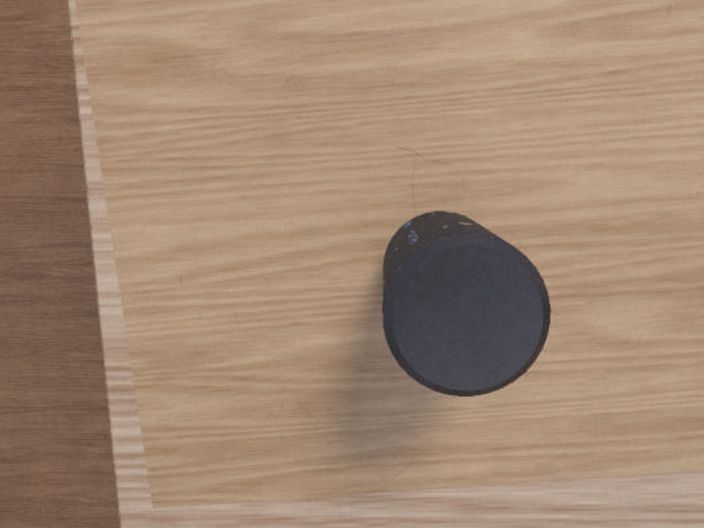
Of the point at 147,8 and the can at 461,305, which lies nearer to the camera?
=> The can at 461,305 sits closer.
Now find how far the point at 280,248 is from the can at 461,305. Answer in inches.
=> It comes to 6.0 in.
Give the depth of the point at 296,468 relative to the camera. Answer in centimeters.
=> It's roughly 38.2 cm from the lens.
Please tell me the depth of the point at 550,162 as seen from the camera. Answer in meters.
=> 0.344 m from the camera.
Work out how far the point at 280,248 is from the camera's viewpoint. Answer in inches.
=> The depth is 14.2 in.
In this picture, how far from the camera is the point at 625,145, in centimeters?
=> Depth: 34.1 cm.
